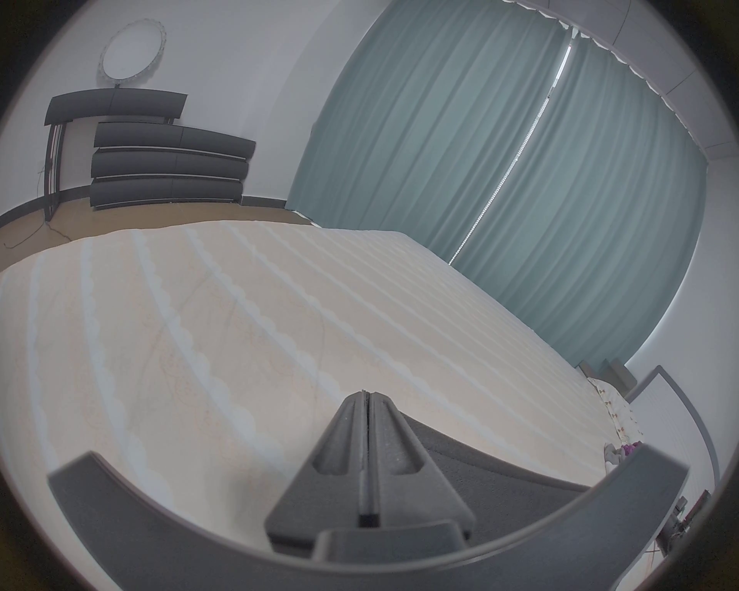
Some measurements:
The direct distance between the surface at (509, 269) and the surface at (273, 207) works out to 2.14 m.
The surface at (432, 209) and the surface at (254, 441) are 1.46 m apart.
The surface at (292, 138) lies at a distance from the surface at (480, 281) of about 1.93 m.
